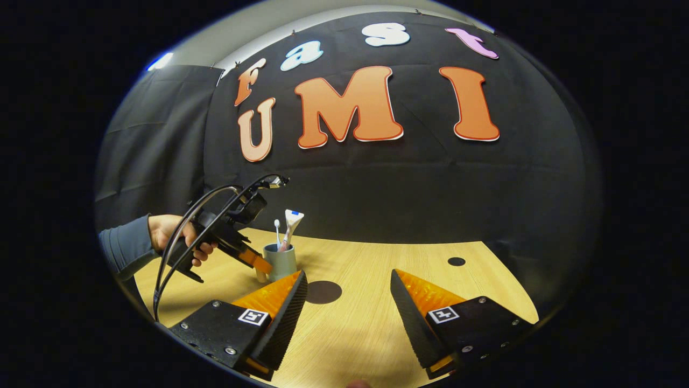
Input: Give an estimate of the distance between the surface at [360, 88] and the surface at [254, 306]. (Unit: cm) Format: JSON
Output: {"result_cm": 58.6}
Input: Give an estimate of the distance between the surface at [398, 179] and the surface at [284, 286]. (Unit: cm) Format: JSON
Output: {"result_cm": 44.8}
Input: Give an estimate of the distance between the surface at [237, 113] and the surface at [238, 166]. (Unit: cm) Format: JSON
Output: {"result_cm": 32.2}
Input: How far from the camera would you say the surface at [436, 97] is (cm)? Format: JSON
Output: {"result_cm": 36.4}
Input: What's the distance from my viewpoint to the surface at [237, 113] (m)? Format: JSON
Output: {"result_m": 0.657}
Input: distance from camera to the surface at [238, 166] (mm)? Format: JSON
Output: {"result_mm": 726}
